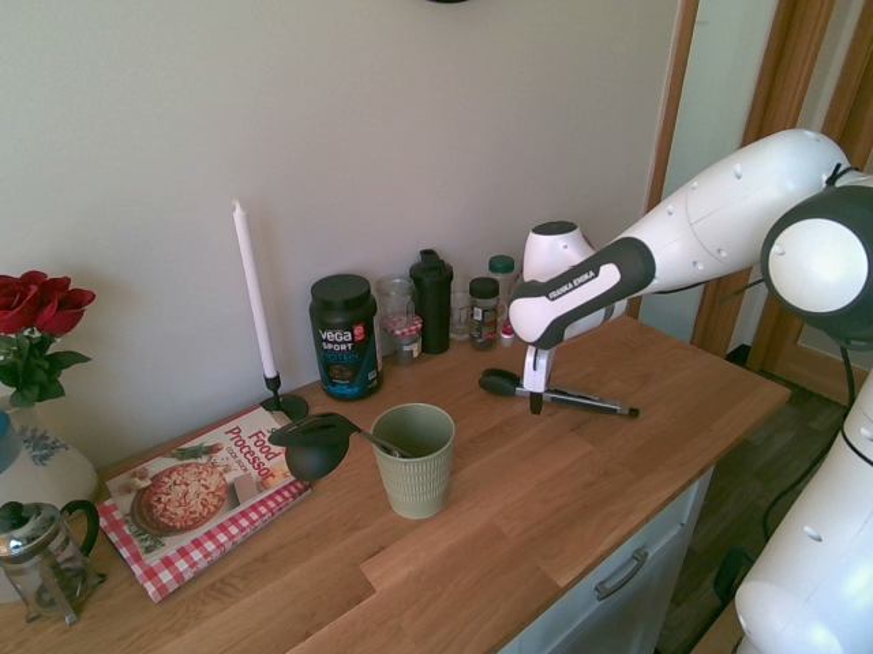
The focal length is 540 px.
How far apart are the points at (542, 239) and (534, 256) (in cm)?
3.2
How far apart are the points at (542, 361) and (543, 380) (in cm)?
3.5
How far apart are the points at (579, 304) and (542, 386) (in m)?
0.244
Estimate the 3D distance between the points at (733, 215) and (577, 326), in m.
0.273
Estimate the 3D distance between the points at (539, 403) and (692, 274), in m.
0.439
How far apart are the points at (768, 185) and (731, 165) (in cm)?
4.7
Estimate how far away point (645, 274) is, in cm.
57.4
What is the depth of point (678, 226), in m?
0.549
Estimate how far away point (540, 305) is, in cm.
70.3
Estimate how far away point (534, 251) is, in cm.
80.6
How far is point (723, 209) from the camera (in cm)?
49.7
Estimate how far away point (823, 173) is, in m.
0.445
